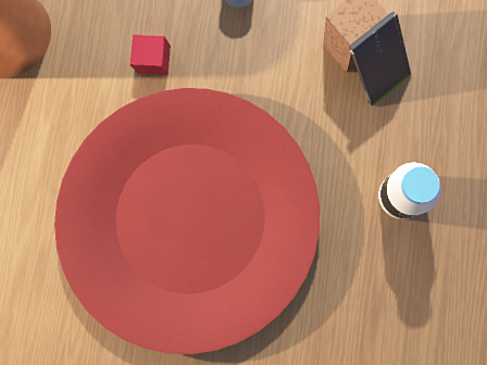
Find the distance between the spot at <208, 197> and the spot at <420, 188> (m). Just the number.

0.217

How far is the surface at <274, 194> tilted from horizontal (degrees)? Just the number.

18

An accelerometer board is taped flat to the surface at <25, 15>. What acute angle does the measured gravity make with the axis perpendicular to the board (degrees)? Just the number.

90

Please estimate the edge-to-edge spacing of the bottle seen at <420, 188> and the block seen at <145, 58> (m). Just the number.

0.243

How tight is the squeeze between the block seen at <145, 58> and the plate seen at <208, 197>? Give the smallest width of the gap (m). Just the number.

0.021

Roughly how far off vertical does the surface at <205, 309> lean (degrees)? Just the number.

72

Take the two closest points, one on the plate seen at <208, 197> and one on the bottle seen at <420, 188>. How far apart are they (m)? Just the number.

0.060

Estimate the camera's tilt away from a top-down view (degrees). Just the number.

8

